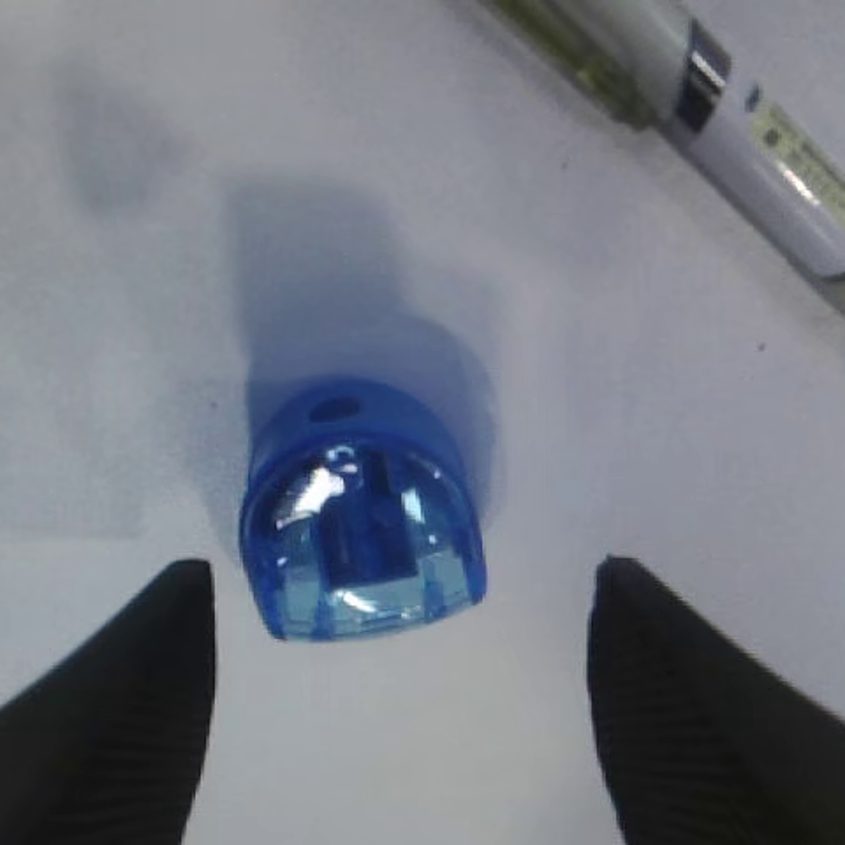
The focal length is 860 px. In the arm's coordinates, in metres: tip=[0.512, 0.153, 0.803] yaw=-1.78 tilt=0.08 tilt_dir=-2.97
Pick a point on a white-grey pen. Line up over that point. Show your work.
White-grey pen: pixel (786, 169)
Spot straight below the gripper: (402, 574)
Error right in the picture: about 0.050 m
Error up in the picture: about 0.058 m
Picture right, in the arm's axes = (cos(yaw), sin(yaw)) = (cos(-1.78), sin(-1.78)) = (-0.208, -0.978)
Picture up, in the arm's axes = (-sin(yaw), cos(yaw)) = (0.978, -0.208)
Move = error right * picture right + error up * picture up = 0.050 * (-0.208, -0.978) + 0.058 * (0.978, -0.208) = (0.046, -0.061) m
Goal = tip + move = (0.512, 0.153) + (0.046, -0.061) = (0.558, 0.092) m
Length of the move = sqrt(0.046^2 + (-0.061)^2) = 0.076 m
Lined up already (within 0.02 m)? 0.076 >= 0.02, so no
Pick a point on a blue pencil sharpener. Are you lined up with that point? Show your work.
Blue pencil sharpener: pixel (361, 530)
Spot straight below the gripper: (402, 574)
Error right in the picture: about -0.006 m
Error up in the picture: about 0.008 m
Picture right, in the arm's axes = (cos(yaw), sin(yaw)) = (cos(-1.78), sin(-1.78)) = (-0.208, -0.978)
Picture up, in the arm's axes = (-sin(yaw), cos(yaw)) = (0.978, -0.208)
Move = error right * picture right + error up * picture up = -0.006 * (-0.208, -0.978) + 0.008 * (0.978, -0.208) = (0.009, 0.004) m
Goal = tip + move = (0.512, 0.153) + (0.009, 0.004) = (0.521, 0.157) m
Length of the move = sqrt(0.009^2 + 0.004^2) = 0.010 m
Lined up (within 0.02 m)? 0.010 < 0.02, so yes
